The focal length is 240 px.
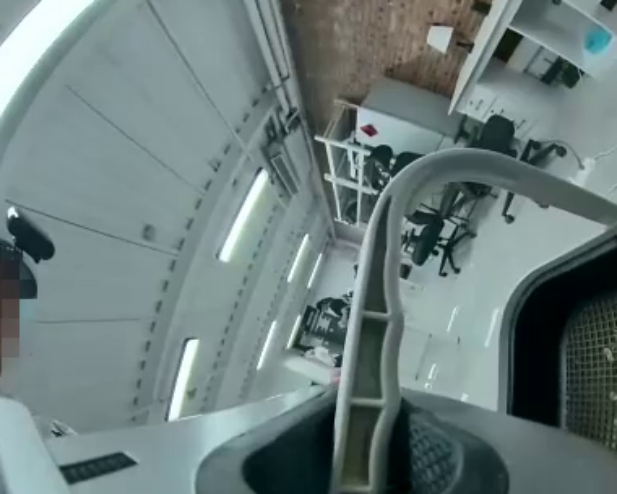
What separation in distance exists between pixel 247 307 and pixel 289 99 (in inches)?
131.30

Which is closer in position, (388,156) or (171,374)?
(388,156)

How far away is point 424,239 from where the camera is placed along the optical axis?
7.586ft

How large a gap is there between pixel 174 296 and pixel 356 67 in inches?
120.91

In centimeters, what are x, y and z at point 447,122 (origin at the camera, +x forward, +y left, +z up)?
(189.9, -121.8, 117.8)

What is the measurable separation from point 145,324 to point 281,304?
2.48m

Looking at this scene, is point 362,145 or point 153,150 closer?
point 153,150

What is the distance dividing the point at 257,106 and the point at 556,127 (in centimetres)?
305.4

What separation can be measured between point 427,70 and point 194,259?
3000 mm

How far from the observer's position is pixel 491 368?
110.8cm

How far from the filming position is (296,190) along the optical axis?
175.18 inches

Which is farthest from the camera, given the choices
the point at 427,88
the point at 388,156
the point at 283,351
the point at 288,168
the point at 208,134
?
the point at 283,351

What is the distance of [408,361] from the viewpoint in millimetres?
2469

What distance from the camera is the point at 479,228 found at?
201.6 cm

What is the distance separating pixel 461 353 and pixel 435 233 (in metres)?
1.25

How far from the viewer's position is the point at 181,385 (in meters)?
2.62

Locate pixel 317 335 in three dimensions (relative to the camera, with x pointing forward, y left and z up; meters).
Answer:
(4.410, -0.132, -1.646)

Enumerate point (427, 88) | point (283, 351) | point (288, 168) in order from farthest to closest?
point (283, 351), point (288, 168), point (427, 88)

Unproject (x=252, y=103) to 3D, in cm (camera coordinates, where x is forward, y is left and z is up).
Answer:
(283.3, 72.7, 174.0)

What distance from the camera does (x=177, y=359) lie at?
2720mm

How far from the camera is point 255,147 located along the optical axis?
10.678 ft

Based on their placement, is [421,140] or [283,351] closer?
[421,140]

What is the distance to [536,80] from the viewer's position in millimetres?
1223
